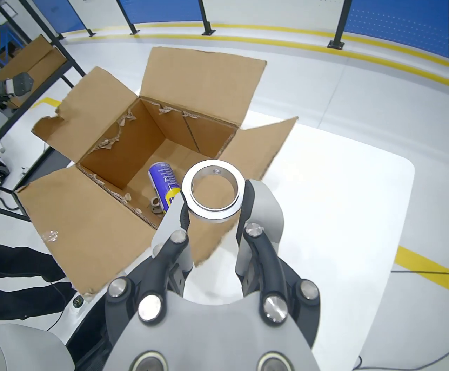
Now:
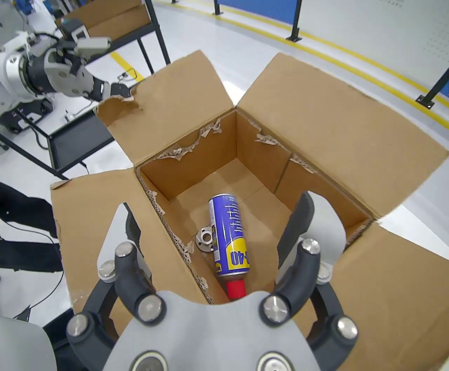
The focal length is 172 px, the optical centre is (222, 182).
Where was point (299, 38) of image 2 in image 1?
[213, 30]
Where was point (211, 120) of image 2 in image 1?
[123, 111]
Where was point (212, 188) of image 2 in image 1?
hidden
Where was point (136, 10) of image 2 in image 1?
[52, 54]
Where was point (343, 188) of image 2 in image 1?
[214, 117]
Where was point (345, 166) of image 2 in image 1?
[211, 103]
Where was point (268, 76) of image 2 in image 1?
[152, 66]
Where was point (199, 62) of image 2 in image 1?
[98, 74]
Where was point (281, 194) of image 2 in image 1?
[202, 148]
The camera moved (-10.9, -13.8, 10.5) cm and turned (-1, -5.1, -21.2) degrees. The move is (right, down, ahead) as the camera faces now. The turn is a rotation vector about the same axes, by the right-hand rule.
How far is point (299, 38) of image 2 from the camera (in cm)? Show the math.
Same point in image 1: (213, 30)
Lens distortion: too large to triangulate
Depth by eye: about 185.1 cm
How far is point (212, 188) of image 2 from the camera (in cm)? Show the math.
Same point in image 1: hidden, so can't triangulate
Depth by eye: about 44.8 cm
